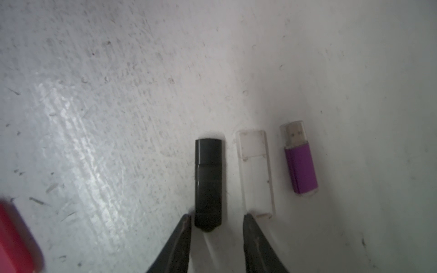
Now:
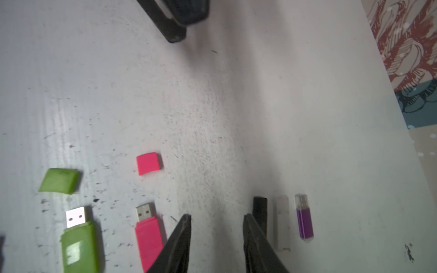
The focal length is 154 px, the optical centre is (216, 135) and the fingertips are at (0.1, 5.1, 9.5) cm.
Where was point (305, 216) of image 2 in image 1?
[300, 157]
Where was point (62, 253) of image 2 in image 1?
out of view
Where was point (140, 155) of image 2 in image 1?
out of view
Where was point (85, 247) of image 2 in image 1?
out of view
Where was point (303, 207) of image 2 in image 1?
[296, 142]
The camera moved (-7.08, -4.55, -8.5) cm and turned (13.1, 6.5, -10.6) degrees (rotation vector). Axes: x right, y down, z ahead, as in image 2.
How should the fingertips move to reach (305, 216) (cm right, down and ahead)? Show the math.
In image 1: (300, 157)
Lens distortion: small
With the camera's turn undone = (300, 157) rotated by (-13.1, -6.5, 10.6) degrees = (275, 207)
Disparity in x = 275 - 305 = -30 px
Pixels from centre = 275 - 216 = 59 px
Depth = (focal length * move right - pixels from centre * move ahead) / disparity = (154 * (-7.08) - 59 * (-8.5)) / (-30) = (-1090.32 - (-501.5)) / (-30) = -588.82 / (-30) = 19.6 cm
Right of the camera ≈ 11.3 cm
Down from the camera ≈ 9.7 cm
From the fingertips = (right, down, depth) - fingertips = (11.3, 9.7, 19.6) - (0.1, 5.1, 9.5) = (11.2, 4.6, 10.1) cm
Would closing now pinch that exact spot? no
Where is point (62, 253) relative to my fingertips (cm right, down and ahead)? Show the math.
In image 1: out of view, so can't triangulate
Depth ≈ 11.3 cm
Right of the camera ≈ -11.4 cm
Down from the camera ≈ 8.1 cm
From the fingertips = (right, down, depth) - fingertips = (-11.4, 8.1, 11.3) - (0.1, 5.1, 9.5) = (-11.5, 3.0, 1.8) cm
Would closing now pinch that exact spot? no
